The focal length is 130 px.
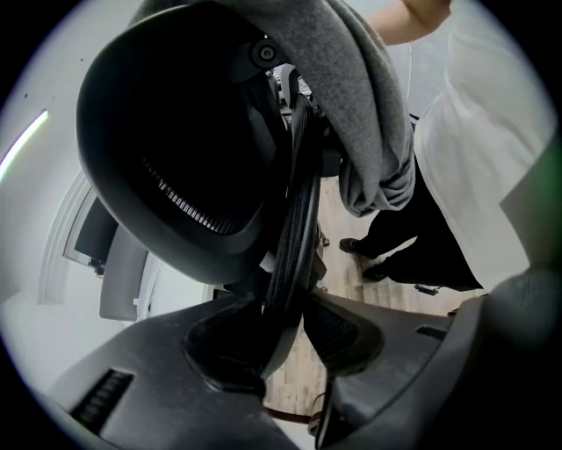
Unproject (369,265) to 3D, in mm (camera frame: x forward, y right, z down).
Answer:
(965, 726, 343)

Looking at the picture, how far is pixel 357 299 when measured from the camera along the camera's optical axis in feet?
2.92

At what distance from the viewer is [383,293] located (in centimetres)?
83.6

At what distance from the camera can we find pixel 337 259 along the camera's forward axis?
3.537ft

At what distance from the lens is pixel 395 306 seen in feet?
2.48

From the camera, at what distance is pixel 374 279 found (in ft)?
2.85

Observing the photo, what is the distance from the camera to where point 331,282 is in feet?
3.34

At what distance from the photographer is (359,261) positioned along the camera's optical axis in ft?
3.31

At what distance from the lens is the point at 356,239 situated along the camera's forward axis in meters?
1.06

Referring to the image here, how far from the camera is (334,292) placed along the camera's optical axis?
3.207ft
